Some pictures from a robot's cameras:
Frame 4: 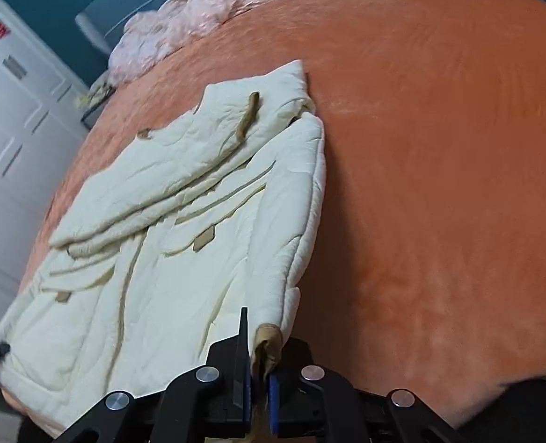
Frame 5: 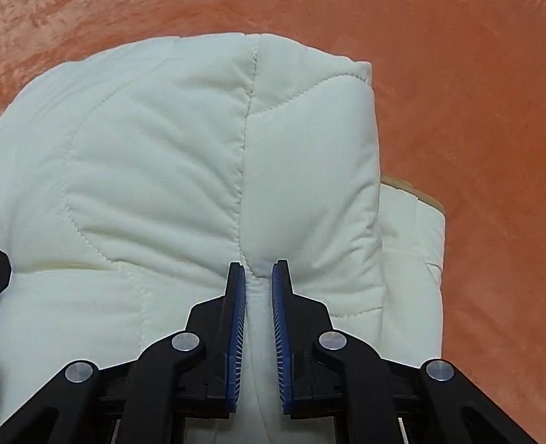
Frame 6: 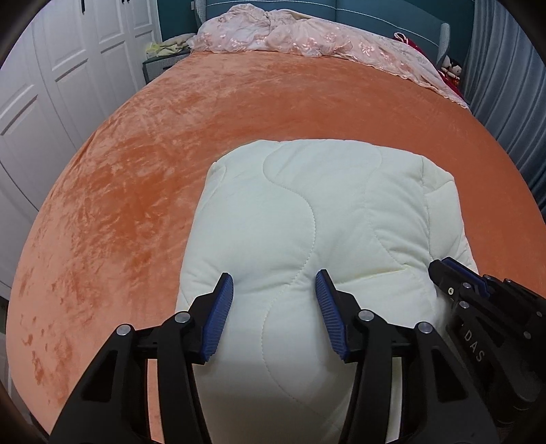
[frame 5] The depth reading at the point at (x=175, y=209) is 12 cm.
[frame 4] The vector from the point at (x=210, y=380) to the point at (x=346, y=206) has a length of 22 cm.
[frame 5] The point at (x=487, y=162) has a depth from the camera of 24 cm.
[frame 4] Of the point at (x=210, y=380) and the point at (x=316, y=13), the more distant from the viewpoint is the point at (x=316, y=13).
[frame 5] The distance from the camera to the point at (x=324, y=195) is 12 cm.
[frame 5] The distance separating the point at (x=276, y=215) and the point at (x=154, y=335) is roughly 6 cm.
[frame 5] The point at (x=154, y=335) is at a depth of 10 cm.
